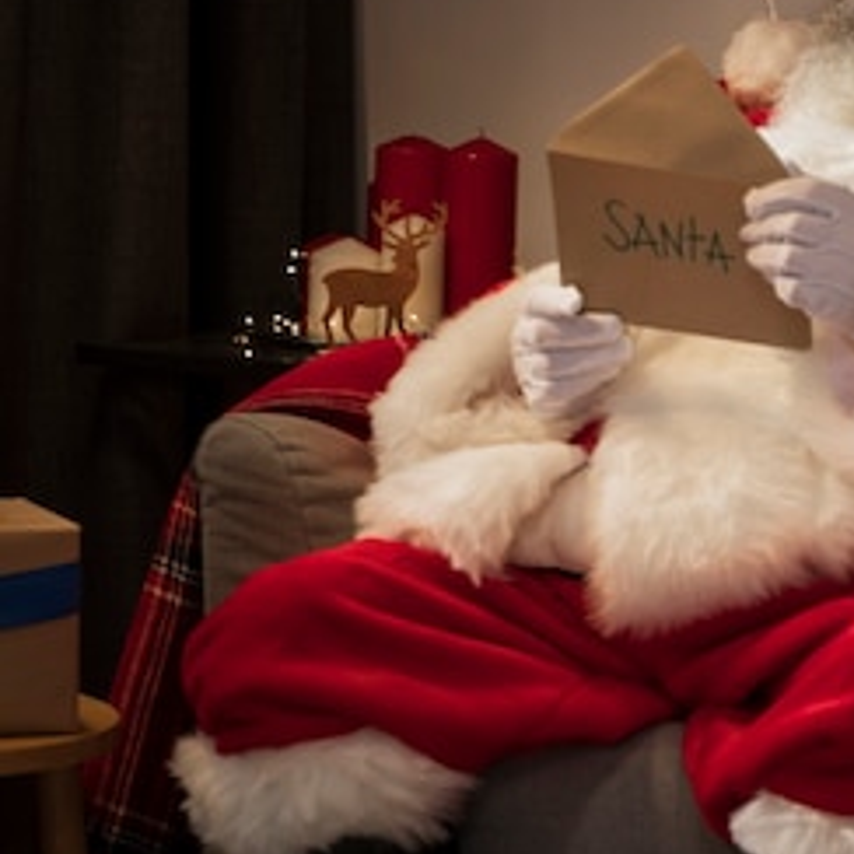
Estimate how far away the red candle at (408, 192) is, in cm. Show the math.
Endpoints: (379, 144), (378, 237)
True size ≈ 10.4 cm
Size in the image = √((379 - 378)² + (237 - 144)²) = 93 px
Focal length ≈ 2960 px
Depth = focal length · true size / size in the image = 2960 · 10.4 / 93 = 331.0 cm
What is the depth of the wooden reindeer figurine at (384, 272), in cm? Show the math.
Endpoints: (308, 279), (444, 279)
True size ≈ 15.0 cm
Size in the image = 444 - 308 = 136 px
Depth = focal length · true size / size in the image = 2960 · 15.0 / 136 = 326.5 cm
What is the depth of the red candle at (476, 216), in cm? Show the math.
Endpoints: (480, 137), (476, 299)
True size ≈ 18.4 cm
Size in the image = √((480 - 476)² + (299 - 137)²) = 162 px
Depth = focal length · true size / size in the image = 2960 · 18.4 / 162 = 336.2 cm
